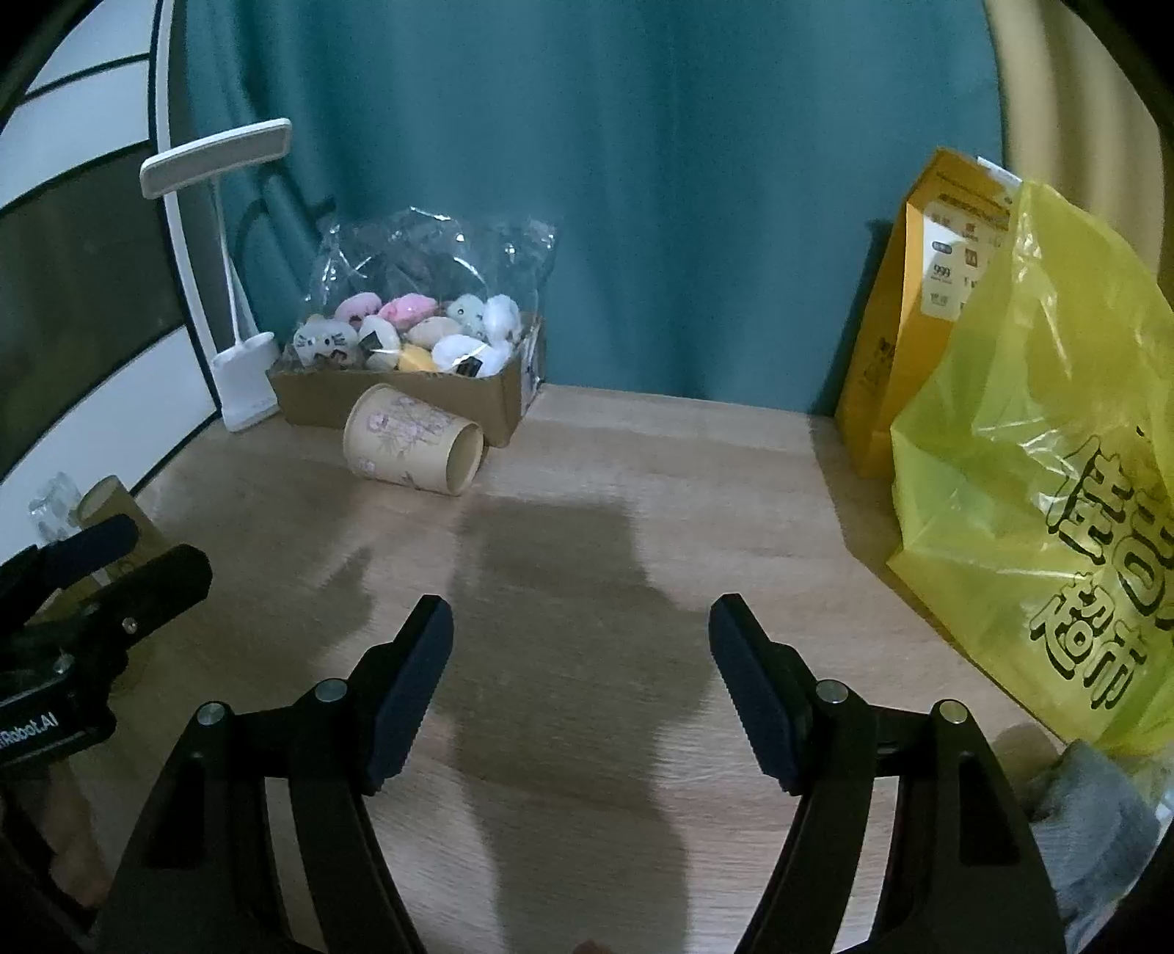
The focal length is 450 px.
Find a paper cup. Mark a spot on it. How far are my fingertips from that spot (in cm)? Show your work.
Where the fingertips would meet: at (582, 607), depth: about 12.9 cm
Paper cup: at (397, 439), depth: about 28.1 cm
Ahead = object depth - fingertip depth = 28.1 - 12.9 = 15.2 cm
Right of the fingertips: about -12.1 cm
Down from the fingertips: about -6.5 cm
Straight-line distance = sqrt(ahead^2 + right^2 + down^2) = sqrt(15.2^2 + (-12.1)^2 + (-6.5)^2) = 20.5 cm
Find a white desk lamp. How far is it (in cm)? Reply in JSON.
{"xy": [238, 369], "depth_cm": 39.6}
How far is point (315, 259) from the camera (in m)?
0.349
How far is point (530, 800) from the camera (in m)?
0.158
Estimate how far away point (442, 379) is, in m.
0.319
